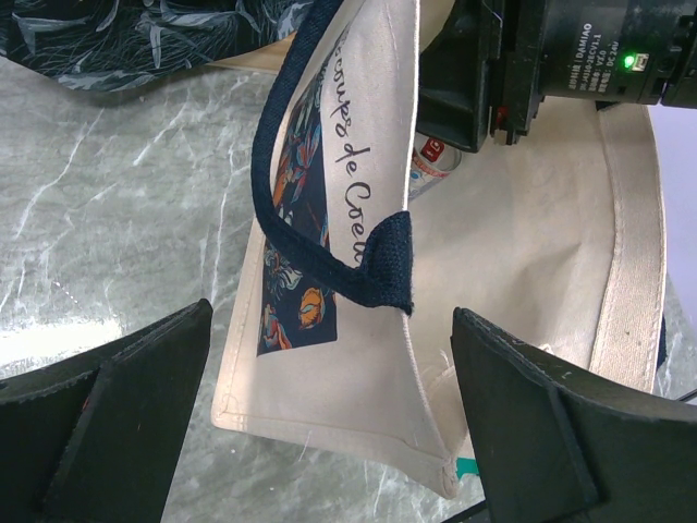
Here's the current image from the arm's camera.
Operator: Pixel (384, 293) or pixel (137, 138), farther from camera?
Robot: pixel (137, 138)
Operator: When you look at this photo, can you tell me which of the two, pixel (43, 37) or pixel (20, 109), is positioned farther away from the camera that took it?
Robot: pixel (20, 109)
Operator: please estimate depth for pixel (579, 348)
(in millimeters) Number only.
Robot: 234
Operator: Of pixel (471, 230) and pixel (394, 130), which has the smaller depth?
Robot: pixel (394, 130)
